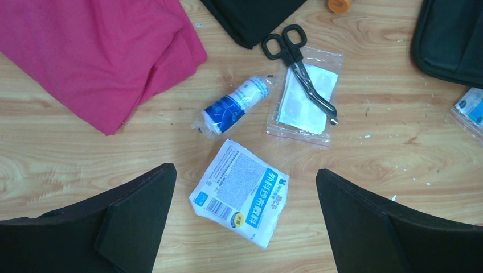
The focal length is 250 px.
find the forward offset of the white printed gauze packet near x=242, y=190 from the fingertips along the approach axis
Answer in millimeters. Approximately 61 mm.
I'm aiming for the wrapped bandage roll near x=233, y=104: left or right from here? My answer: left.
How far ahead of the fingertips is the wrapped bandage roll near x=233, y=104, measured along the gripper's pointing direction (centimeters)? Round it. It's 13 cm.
